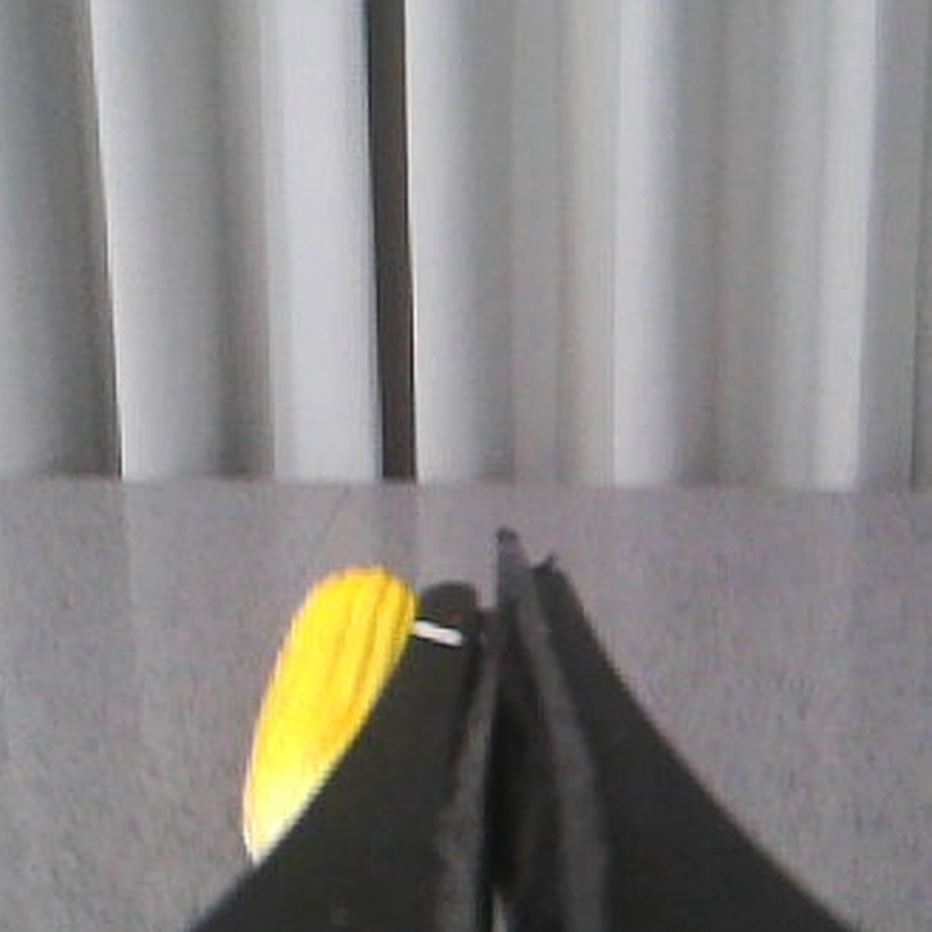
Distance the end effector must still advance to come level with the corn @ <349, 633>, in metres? around 0.328 m
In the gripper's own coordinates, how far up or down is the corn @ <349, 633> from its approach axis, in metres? down by 0.216 m
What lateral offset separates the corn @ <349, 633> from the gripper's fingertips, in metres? left by 0.051 m
